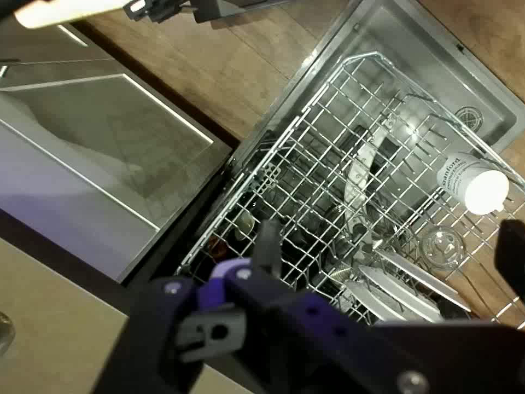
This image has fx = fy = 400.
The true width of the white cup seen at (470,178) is 3.1in.
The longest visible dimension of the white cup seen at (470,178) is 4.7in.
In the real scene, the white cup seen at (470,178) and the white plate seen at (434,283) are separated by 7.2in, point to point.
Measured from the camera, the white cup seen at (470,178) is 26.2in away.
